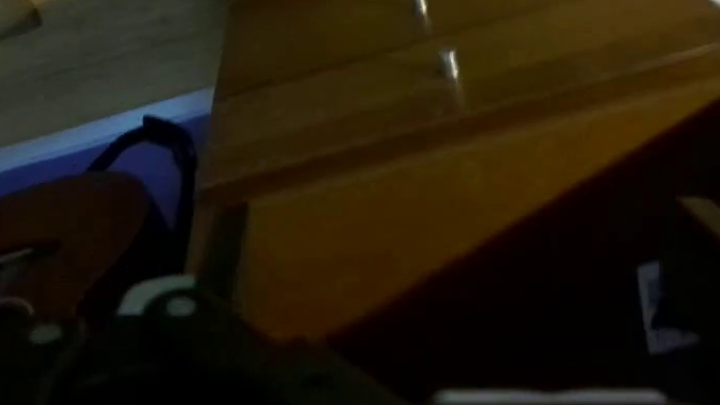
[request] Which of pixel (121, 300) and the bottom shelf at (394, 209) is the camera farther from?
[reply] Farther: pixel (121, 300)
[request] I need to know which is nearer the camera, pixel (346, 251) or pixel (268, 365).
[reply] That's pixel (268, 365).
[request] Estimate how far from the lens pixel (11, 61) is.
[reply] It's roughly 154.5 cm from the lens.
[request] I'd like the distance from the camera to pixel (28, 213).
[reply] It's roughly 99.9 cm from the lens.
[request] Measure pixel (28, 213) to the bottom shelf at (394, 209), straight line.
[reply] roughly 69.6 cm
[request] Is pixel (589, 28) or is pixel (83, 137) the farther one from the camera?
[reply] Pixel (83, 137) is further away.
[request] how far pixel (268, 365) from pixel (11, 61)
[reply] Around 165.0 cm, point to point.
